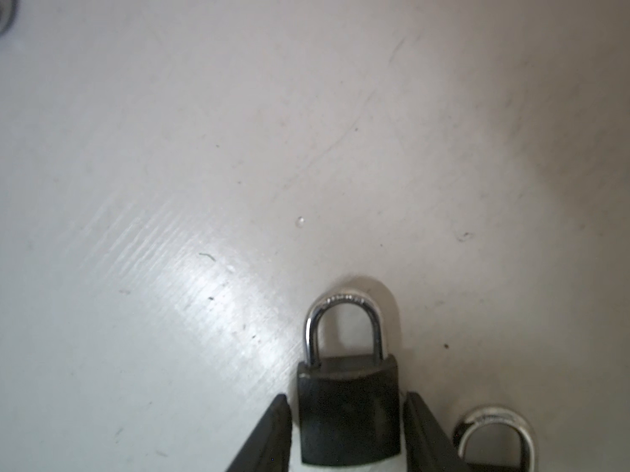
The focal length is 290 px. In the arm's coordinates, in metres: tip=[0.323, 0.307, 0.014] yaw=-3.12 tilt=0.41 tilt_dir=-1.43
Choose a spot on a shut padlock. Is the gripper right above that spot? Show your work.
Shut padlock: pixel (349, 423)
Where the gripper would land: (344, 409)
Gap right in the picture ≈ 0.002 m
Gap up in the picture ≈ 0.001 m
Picture right, in the arm's axes = (cos(yaw), sin(yaw)) = (cos(-3.12), sin(-3.12)) = (-1.000, -0.022)
Picture up, in the arm's axes = (-sin(yaw), cos(yaw)) = (0.022, -1.000)
Move = gap right × picture right + gap up × picture up = 0.002 × (-1.000, -0.022) + 0.001 × (0.022, -1.000) = (-0.002, -0.001) m
Target = tip + move = (0.323, 0.307) + (-0.002, -0.001) = (0.321, 0.306) m
Distance to move = √((-0.002)² + (-0.001)²) = 0.002 m
Lined up (within 0.02 m)? 0.002 < 0.02, so yes
